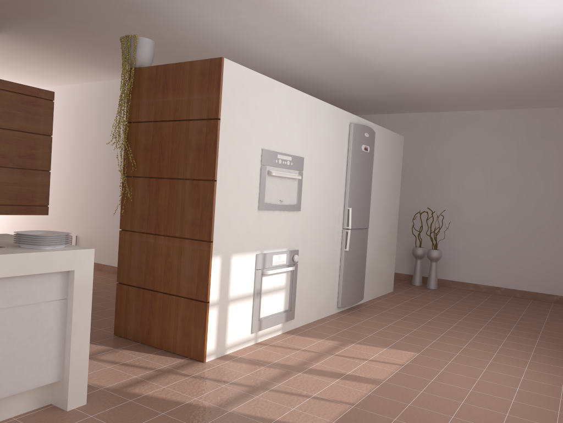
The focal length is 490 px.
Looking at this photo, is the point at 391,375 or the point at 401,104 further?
the point at 401,104

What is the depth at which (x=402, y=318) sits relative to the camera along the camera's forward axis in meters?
4.85

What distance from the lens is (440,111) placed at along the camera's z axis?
23.0 feet

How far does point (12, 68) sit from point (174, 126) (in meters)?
3.90

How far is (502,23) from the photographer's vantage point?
3.60m

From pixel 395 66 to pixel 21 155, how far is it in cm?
367

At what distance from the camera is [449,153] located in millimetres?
6974

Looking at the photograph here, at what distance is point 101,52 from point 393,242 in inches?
159

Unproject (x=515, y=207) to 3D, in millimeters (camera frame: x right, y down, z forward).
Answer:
(3125, -48, 6512)

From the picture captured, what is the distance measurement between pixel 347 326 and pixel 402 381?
1.30 meters

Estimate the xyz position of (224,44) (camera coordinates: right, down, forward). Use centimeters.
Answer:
(-53, -155, 451)

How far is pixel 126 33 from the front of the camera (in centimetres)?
438

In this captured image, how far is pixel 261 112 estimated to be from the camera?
3.57 metres

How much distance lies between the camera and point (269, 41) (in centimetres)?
435

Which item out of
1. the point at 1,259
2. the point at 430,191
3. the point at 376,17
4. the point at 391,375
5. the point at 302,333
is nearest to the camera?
the point at 1,259

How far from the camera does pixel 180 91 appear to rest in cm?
335

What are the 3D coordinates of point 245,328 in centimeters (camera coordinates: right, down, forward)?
(-26, 86, 358)

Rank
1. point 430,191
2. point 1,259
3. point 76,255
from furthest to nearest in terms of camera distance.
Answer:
point 430,191 > point 76,255 > point 1,259

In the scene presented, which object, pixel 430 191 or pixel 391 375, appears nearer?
pixel 391 375

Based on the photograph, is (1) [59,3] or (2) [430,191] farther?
(2) [430,191]

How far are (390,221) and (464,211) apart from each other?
1.48 m

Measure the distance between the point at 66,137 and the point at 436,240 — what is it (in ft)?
17.6

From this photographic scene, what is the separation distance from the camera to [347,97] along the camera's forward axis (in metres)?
6.46
